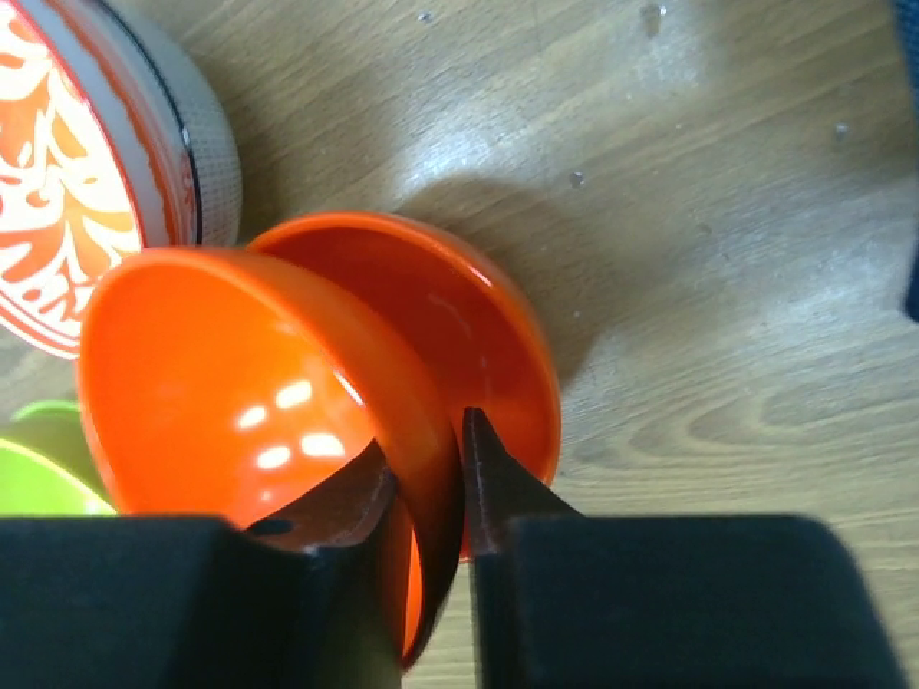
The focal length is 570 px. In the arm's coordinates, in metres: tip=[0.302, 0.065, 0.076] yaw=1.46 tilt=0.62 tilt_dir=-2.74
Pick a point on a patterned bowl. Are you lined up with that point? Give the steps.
Patterned bowl: at (119, 164)
Going straight down, the gripper lands at: (476, 379)
Offset right in the picture ≈ -0.070 m
Offset up in the picture ≈ 0.066 m
Picture right, in the arm's axes = (cos(yaw), sin(yaw)) = (cos(1.46), sin(1.46)) = (0.111, 0.994)
Picture up, in the arm's axes = (-sin(yaw), cos(yaw)) = (-0.994, 0.111)
Move = offset right × picture right + offset up × picture up = -0.070 × (0.111, 0.994) + 0.066 × (-0.994, 0.111) = (-0.073, -0.062) m
New position = tip + move = (0.302, 0.065) + (-0.073, -0.062) = (0.229, 0.003) m
Distance to move = √((-0.073)² + (-0.062)²) = 0.096 m
Lined up (within 0.02 m)? 0.096 ≥ 0.02, so no
